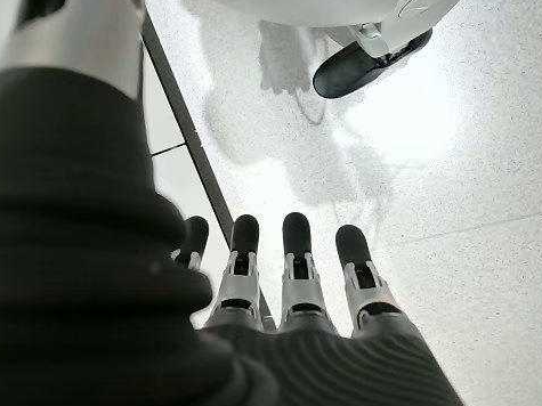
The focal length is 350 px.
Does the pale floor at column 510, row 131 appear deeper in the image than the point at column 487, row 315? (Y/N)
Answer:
N
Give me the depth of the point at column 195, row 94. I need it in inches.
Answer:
The point at column 195, row 94 sits about 23.7in away.
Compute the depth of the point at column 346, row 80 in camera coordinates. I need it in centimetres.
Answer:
About 51.4cm.
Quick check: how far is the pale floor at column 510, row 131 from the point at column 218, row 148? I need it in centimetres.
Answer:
Looks like 44.8cm.
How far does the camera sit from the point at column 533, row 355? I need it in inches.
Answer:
About 25.2in from the camera.
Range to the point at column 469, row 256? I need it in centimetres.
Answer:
It's 60.6cm away.
